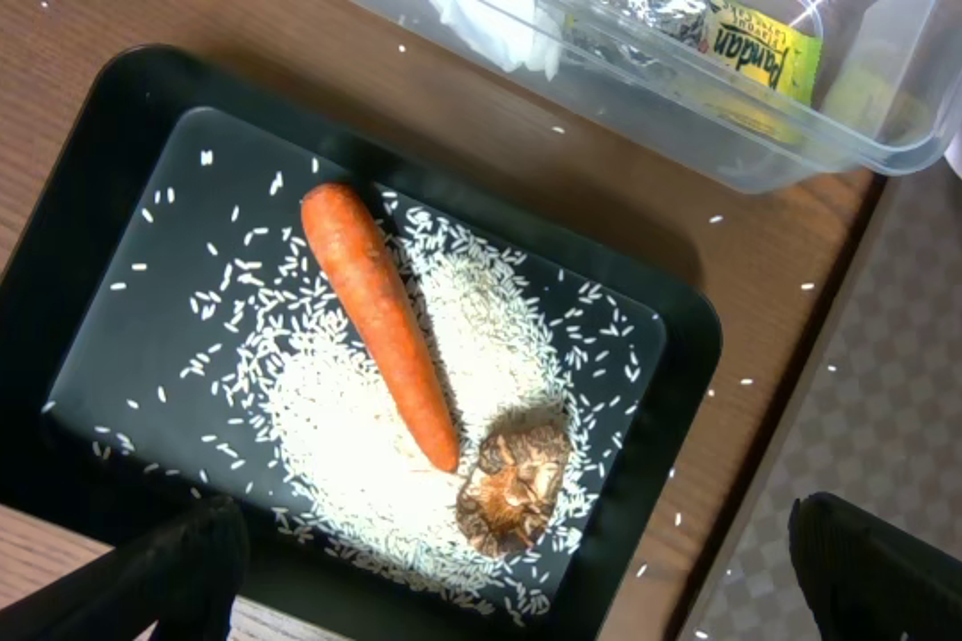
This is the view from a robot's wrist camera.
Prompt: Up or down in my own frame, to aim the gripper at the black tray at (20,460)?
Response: down

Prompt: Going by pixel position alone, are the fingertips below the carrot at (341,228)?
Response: yes

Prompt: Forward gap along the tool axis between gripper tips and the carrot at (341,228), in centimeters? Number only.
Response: 16.0

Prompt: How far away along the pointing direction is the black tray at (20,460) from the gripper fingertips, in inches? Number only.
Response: 4.7

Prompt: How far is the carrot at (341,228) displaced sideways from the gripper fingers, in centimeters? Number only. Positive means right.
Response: -7.3

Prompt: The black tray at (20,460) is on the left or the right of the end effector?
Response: left

